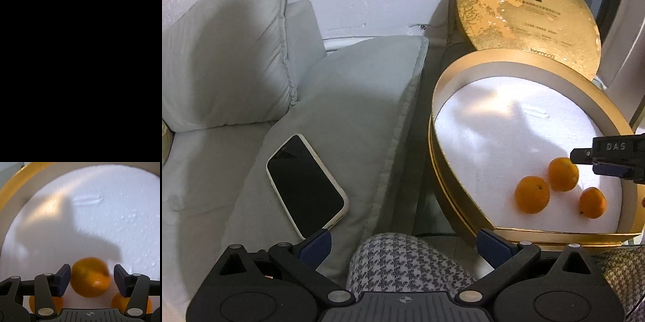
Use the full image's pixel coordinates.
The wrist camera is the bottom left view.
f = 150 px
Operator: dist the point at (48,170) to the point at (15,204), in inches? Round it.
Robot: Just about 4 inches.
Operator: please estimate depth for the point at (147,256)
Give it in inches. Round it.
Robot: The depth is 7 inches.
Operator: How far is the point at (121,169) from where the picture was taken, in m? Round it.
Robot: It's about 0.25 meters away.
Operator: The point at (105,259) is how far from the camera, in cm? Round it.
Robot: That's 20 centimeters.
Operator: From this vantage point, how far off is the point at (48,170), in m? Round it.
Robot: It's roughly 0.28 meters from the lens.
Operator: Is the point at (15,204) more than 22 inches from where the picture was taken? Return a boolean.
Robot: false
